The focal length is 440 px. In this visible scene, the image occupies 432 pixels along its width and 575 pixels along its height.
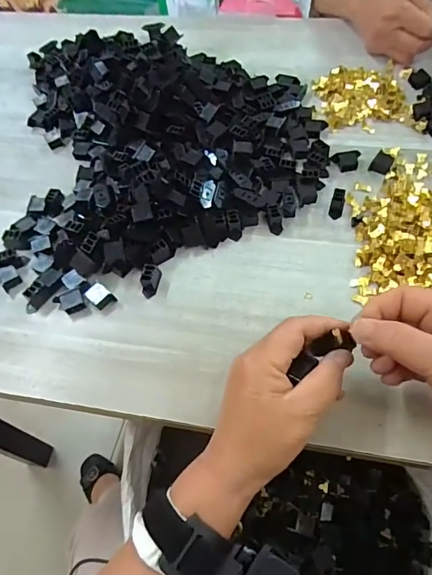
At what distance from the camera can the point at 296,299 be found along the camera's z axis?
0.384m

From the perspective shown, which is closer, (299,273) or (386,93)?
(299,273)

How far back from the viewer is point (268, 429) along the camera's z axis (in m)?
0.267

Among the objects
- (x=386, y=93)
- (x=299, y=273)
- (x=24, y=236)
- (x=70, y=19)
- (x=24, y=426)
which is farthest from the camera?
(x=24, y=426)

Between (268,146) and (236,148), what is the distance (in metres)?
0.056

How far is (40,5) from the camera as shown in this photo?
67.01 inches

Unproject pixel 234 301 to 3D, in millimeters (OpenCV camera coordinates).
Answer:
(17, 12, 390)

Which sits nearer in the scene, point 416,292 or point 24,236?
point 416,292

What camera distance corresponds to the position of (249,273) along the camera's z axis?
40.4 centimetres

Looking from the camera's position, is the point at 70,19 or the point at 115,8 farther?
the point at 115,8

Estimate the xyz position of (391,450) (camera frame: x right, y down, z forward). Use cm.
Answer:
(12.6, 11.7, 30.6)

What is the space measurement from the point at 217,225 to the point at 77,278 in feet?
0.460

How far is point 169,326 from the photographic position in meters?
0.388

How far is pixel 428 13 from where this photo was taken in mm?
497

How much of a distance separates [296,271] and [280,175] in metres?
0.112

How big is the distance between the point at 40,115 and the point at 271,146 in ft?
0.933

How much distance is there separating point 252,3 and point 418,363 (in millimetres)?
1570

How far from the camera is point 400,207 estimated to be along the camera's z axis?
41.6 cm

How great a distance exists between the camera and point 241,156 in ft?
1.421

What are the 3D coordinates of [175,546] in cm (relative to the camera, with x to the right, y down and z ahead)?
(-2.4, 15.3, 25.6)

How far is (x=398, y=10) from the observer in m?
0.498

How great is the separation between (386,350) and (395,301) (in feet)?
0.131

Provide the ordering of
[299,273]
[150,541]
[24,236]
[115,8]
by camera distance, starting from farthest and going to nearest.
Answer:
[115,8] → [24,236] → [299,273] → [150,541]
